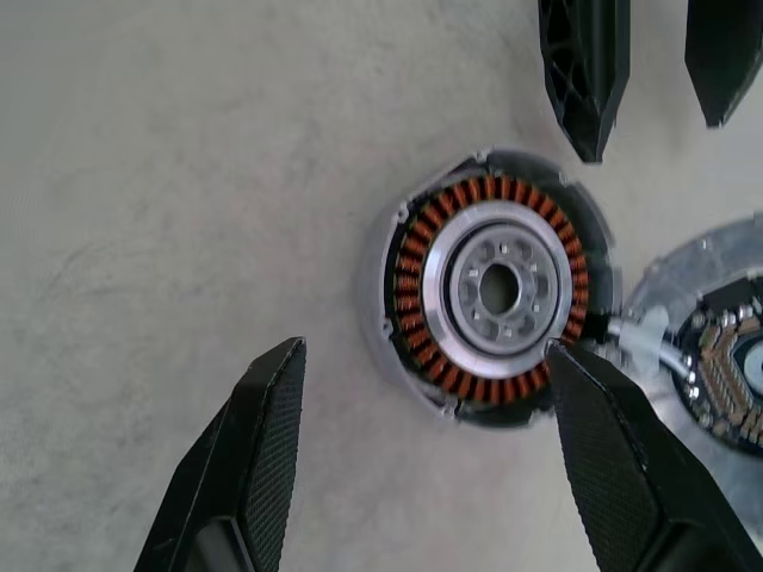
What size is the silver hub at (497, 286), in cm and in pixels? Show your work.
Physical size: about 6.0 cm
Opposite edges: (497, 201), (497, 378)
Apparent size = 378 - 201 = 177 px
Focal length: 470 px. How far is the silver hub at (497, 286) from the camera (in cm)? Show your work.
Depth = focal length * physical size / apparent size = 470 * 6.0 / 177 = 15.9 cm
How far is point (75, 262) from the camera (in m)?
0.14
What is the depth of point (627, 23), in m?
0.14
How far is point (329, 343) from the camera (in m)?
0.16
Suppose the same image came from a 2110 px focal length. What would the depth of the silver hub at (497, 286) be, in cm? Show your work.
Depth = focal length * physical size / apparent size = 2110 * 6.0 / 177 = 71.5 cm
